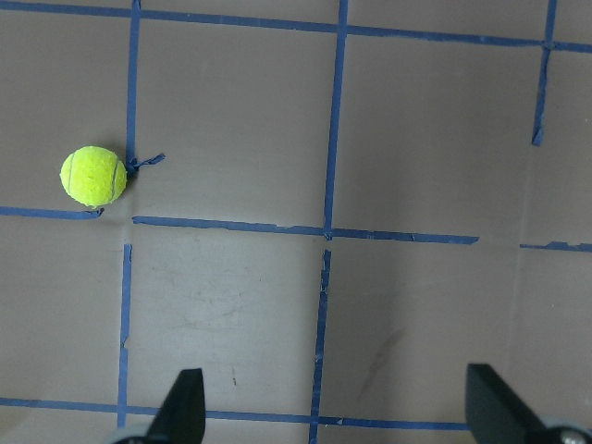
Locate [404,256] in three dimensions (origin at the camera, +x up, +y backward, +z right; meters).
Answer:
(-0.044, -0.526, 0.128)

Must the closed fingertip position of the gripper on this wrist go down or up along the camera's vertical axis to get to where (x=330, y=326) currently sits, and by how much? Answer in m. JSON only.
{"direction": "down", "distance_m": 0.073}

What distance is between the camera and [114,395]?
0.54 meters

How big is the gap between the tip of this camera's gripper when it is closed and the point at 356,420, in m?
0.43

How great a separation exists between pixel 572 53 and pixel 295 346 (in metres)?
0.49

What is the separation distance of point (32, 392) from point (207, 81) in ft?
1.45

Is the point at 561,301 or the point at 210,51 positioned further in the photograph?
the point at 561,301

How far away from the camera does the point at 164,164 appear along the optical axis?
51.0cm

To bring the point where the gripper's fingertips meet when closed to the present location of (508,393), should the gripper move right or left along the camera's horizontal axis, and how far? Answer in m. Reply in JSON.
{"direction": "right", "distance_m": 0.048}

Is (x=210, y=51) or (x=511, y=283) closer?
(x=210, y=51)

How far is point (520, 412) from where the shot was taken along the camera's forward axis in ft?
0.37

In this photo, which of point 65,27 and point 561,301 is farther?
point 561,301

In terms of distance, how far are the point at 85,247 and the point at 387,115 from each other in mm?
396

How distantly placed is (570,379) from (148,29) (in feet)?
2.21

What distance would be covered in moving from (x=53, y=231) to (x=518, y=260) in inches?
22.40

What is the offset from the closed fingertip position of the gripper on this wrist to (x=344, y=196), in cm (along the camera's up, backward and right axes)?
(8.8, -35.7, 4.2)

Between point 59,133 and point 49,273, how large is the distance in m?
0.17

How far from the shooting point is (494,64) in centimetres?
50.7

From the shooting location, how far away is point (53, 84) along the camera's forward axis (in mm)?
499

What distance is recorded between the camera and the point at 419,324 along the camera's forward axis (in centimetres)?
53.4

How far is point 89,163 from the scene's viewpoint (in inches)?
17.81

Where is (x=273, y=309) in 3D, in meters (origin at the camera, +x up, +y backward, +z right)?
(-0.109, -0.529, -0.033)

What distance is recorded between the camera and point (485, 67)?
1.663ft

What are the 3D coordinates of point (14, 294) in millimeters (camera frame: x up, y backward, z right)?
(-90, -521, -349)

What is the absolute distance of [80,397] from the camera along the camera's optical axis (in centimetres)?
53.5
